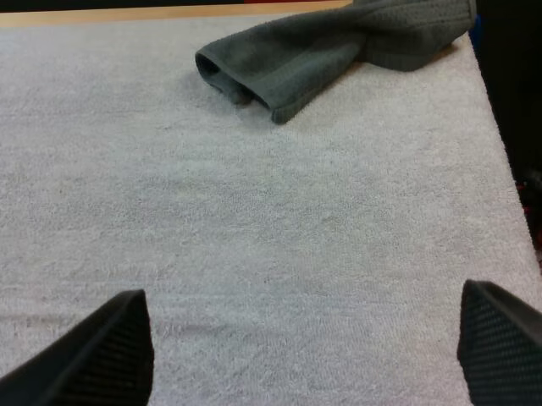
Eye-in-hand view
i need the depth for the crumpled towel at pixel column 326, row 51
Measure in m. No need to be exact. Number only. 0.54
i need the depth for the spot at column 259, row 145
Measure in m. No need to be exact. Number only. 0.50
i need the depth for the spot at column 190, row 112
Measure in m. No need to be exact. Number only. 0.54
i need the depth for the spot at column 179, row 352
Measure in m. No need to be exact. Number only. 0.36
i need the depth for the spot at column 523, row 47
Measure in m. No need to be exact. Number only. 0.96
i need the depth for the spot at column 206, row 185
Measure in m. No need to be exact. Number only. 0.47
